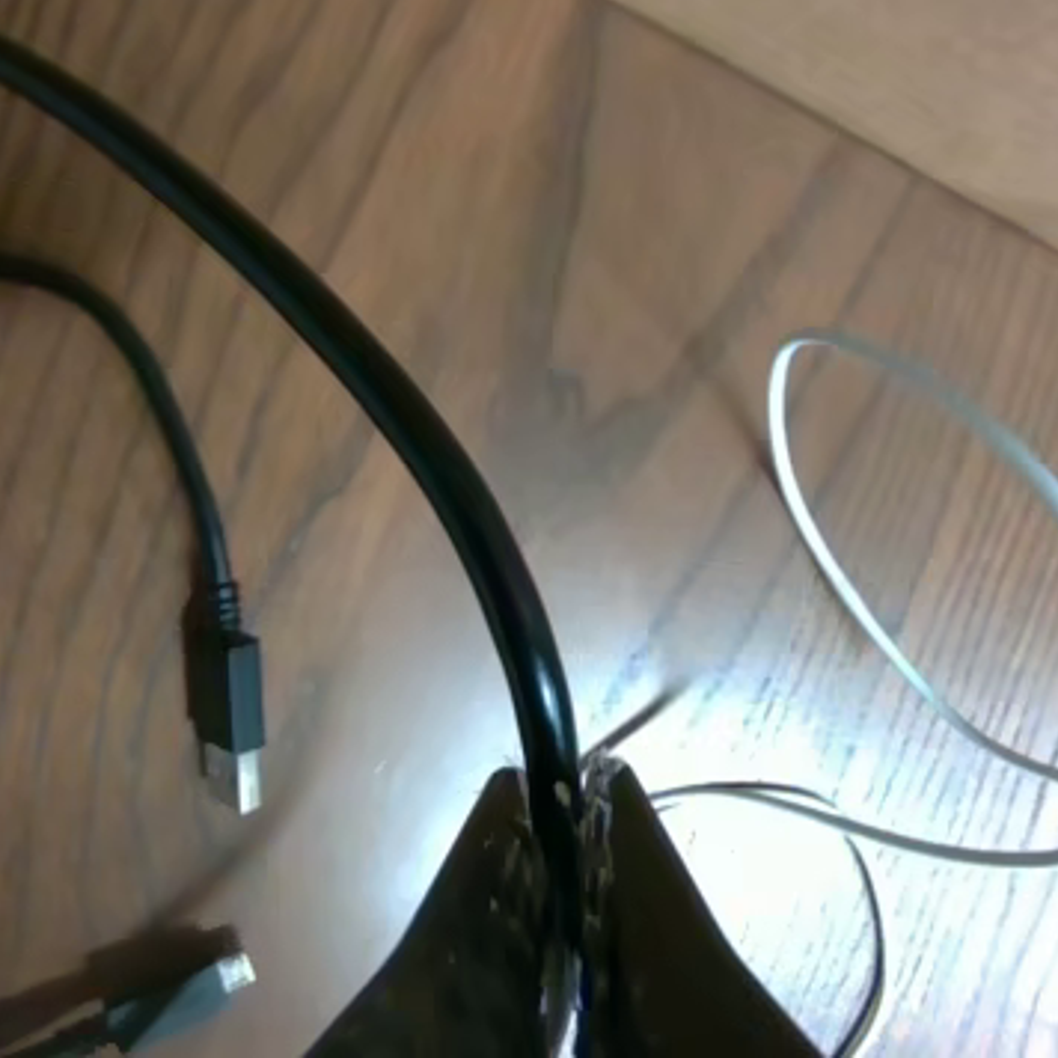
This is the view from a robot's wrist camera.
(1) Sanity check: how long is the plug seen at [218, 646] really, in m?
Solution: 0.044 metres.
